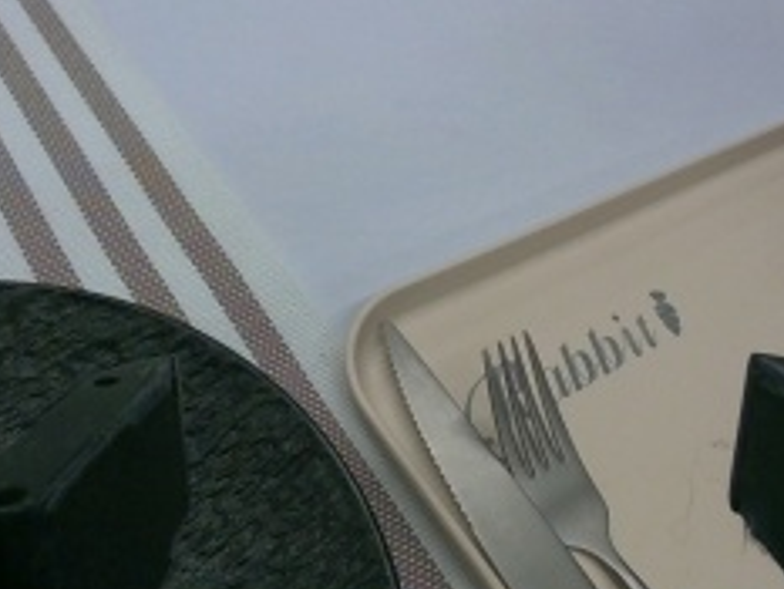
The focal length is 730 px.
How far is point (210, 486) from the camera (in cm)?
18.5
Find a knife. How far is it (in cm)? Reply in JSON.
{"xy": [550, 587], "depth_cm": 19.7}
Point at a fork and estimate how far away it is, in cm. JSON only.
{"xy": [540, 452], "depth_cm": 22.3}
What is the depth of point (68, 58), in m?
0.295
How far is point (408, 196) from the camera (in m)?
0.284
